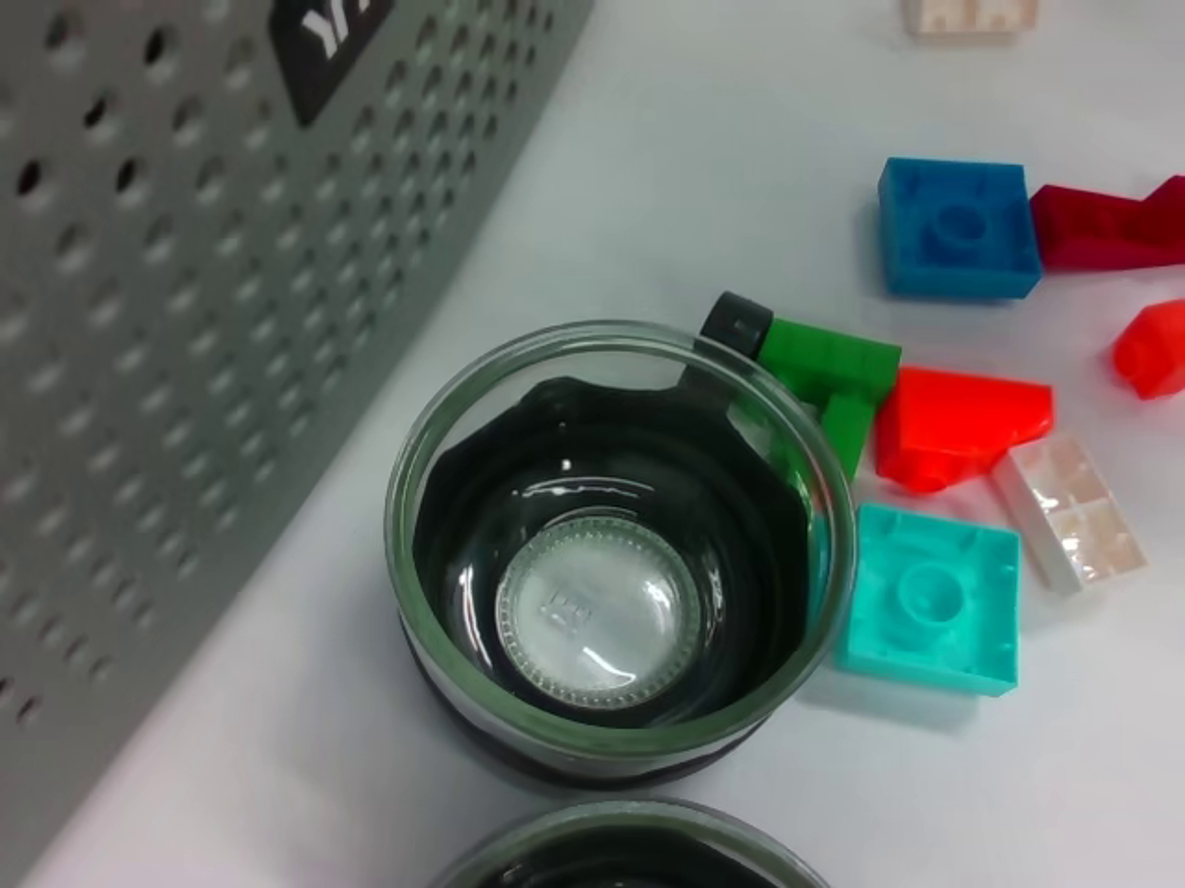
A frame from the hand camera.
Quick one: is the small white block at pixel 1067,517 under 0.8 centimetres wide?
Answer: No
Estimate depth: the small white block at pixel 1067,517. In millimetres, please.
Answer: 225 millimetres
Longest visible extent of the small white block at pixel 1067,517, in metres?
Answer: 0.030 metres
